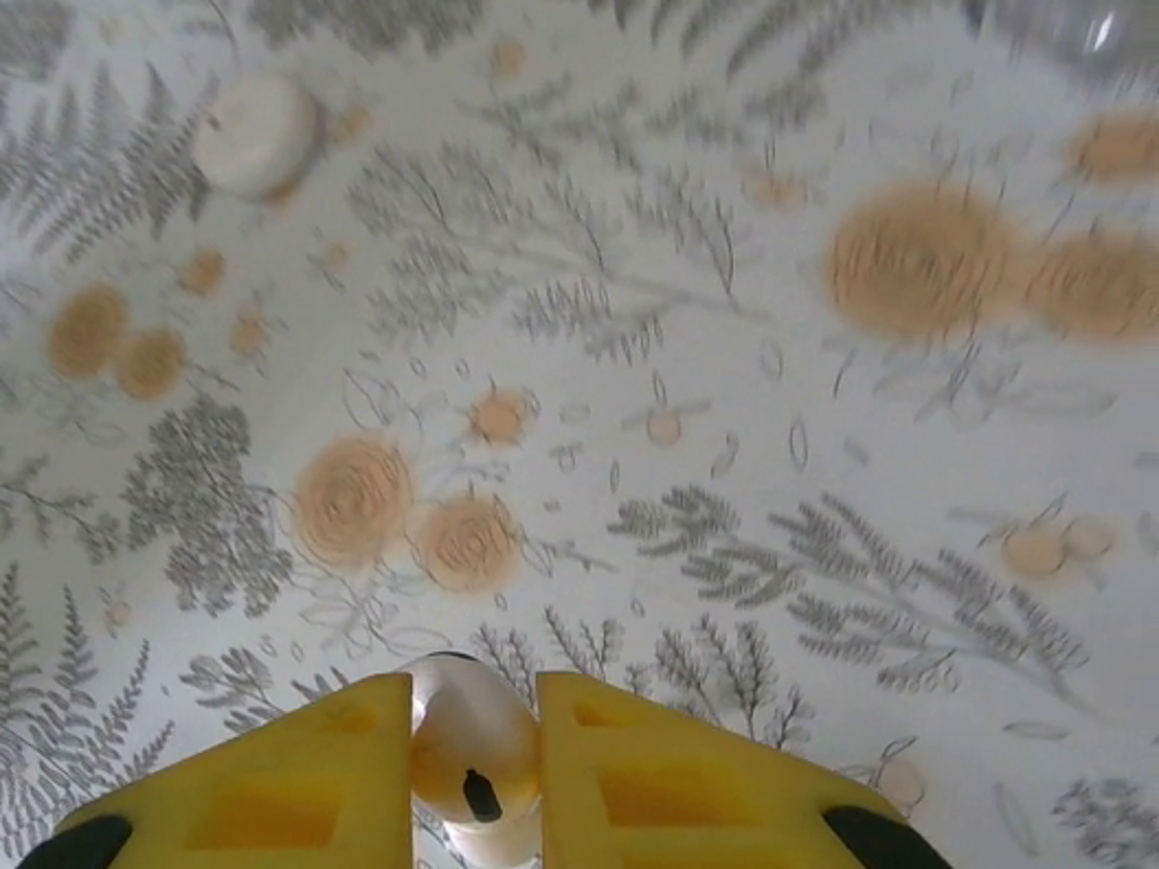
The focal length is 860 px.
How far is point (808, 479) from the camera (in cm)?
21.6
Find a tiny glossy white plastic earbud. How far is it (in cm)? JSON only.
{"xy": [253, 141], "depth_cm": 30.9}
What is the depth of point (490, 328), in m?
0.27
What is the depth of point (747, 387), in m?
0.23
